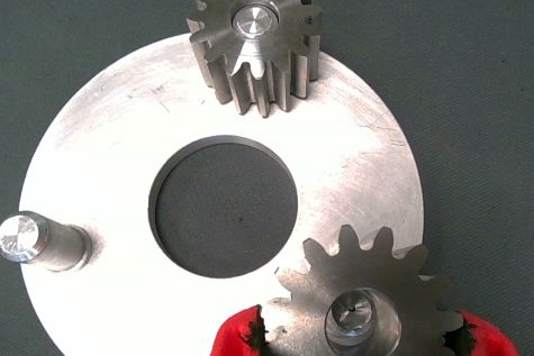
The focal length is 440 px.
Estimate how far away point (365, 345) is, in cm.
8.7
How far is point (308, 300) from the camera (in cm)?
8.5
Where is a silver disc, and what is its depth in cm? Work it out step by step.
Location: (134, 319)
Endpoints: (43, 324), (360, 80)
Size in pixels = sqrt((360 - 43)^2 + (324 - 80)^2) = 400 px
True size: about 13.4 cm
Depth = focal length * true size / size in pixels = 440 * 13.4 / 400 = 14.7 cm
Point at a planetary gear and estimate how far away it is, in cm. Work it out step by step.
Location: (254, 28)
Endpoints: (191, 34), (318, 44)
Size in pixels = sqrt((318 - 191)^2 + (44 - 34)^2) = 127 px
True size: about 3.9 cm
Depth = focal length * true size / size in pixels = 440 * 3.9 / 127 = 13.5 cm
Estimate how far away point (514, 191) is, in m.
0.161
